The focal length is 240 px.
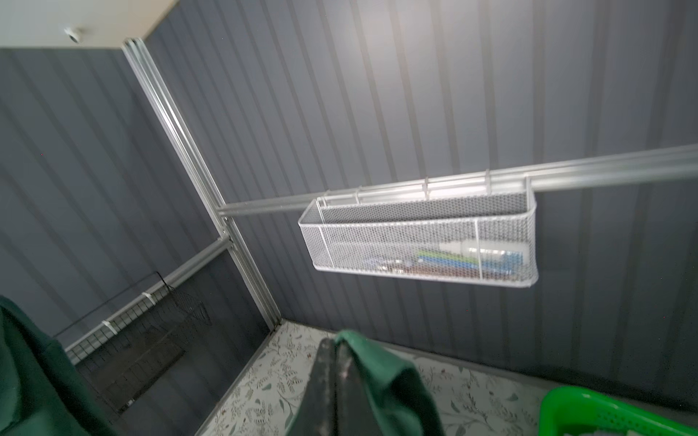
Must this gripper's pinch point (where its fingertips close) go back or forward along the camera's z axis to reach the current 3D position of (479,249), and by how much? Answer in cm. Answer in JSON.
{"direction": "forward", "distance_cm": 24.9}

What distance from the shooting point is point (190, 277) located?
0.742m

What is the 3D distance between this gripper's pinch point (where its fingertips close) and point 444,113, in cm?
40.6

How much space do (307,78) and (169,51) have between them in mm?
405

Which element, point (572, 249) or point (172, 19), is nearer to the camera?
point (572, 249)

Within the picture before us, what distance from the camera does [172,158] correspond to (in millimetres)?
716

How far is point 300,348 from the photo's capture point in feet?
2.658

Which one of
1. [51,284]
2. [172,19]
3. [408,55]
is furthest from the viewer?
[172,19]

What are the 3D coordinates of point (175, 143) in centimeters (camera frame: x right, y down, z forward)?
(-46.7, -18.8, 71.3)

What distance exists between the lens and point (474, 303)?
54.7cm

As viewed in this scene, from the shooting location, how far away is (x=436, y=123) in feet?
1.352

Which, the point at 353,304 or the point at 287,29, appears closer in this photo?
the point at 287,29

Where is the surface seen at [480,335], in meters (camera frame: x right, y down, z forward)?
(0.338, 0.273, 0.580)

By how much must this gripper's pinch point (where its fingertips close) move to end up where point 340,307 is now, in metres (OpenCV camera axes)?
(0.011, 0.234, 0.692)

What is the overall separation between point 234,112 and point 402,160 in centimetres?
42.6

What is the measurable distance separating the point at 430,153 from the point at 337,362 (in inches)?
16.67

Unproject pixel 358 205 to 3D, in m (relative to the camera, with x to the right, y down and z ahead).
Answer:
(0.045, -0.015, 0.526)

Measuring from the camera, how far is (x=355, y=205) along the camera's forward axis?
530 mm

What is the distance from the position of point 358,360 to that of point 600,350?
0.648 metres

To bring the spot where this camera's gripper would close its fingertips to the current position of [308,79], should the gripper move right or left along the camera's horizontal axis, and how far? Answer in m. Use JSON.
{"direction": "left", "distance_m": 0.056}

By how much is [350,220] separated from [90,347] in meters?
0.626

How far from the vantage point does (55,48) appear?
0.526 metres

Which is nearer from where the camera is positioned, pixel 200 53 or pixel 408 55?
pixel 408 55

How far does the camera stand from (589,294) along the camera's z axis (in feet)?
1.402

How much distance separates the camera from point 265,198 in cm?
70.6

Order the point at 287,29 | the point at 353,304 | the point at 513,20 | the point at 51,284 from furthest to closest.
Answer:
the point at 353,304 > the point at 51,284 > the point at 287,29 > the point at 513,20

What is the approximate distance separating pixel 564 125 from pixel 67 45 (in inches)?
37.50
